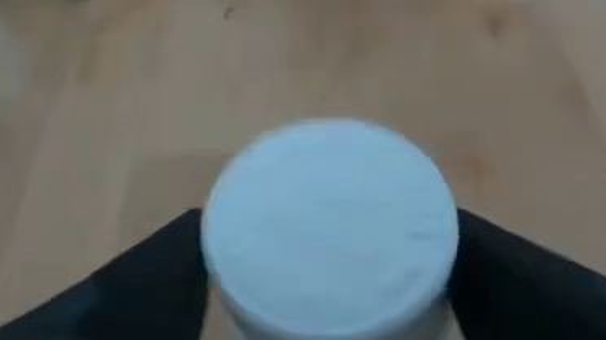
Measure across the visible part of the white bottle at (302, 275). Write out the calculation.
Physical size ≈ 3.8 cm
Edges: (212, 275), (449, 275)
Size in pixels = 449 − 212 = 237 px
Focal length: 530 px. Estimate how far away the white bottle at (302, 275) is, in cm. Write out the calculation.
Depth = focal length × physical size ÷ size in pixels = 530 × 3.8 ÷ 237 = 8.5 cm
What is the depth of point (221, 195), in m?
0.10
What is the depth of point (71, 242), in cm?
20.5
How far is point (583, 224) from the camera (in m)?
0.18
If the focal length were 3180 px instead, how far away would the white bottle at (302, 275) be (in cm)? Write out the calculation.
Depth = focal length × physical size ÷ size in pixels = 3180 × 3.8 ÷ 237 = 51.0 cm
